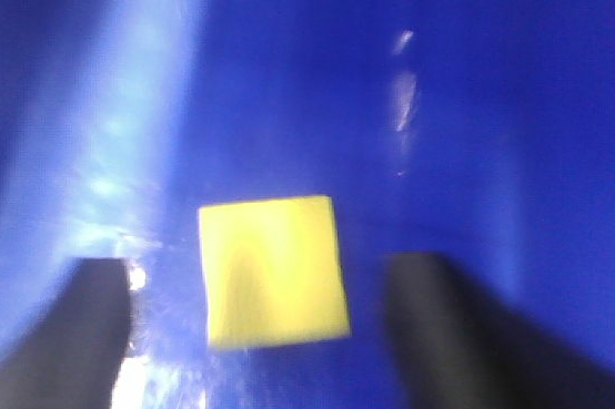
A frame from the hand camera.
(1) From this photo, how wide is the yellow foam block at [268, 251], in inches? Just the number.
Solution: 2.3
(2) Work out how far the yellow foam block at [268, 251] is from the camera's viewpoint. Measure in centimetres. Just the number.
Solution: 23.6
